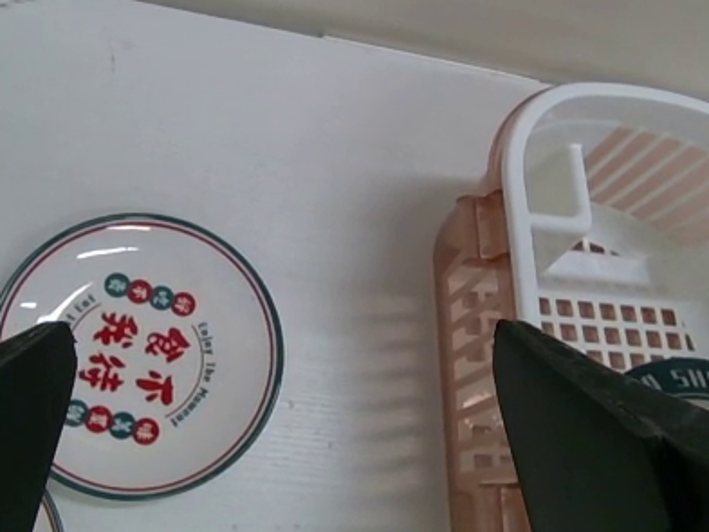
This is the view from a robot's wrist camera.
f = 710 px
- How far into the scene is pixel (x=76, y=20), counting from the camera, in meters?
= 0.561
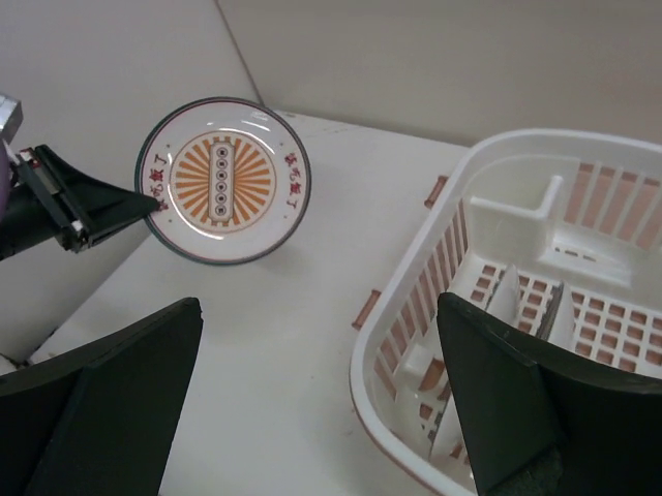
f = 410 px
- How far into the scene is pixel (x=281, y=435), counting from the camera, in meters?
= 0.502
